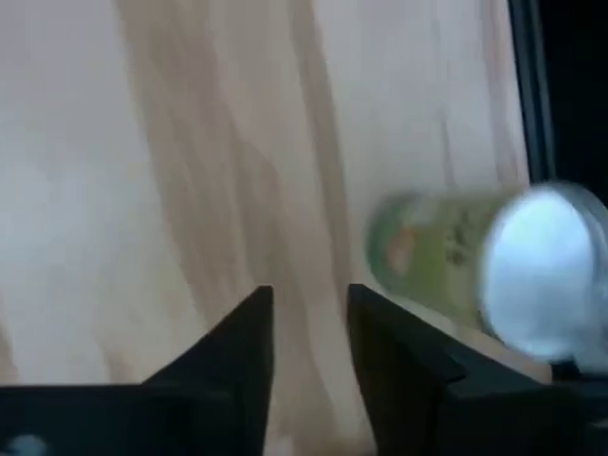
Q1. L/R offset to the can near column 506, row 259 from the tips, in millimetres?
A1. right 78mm

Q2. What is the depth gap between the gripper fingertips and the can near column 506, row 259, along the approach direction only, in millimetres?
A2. 46mm

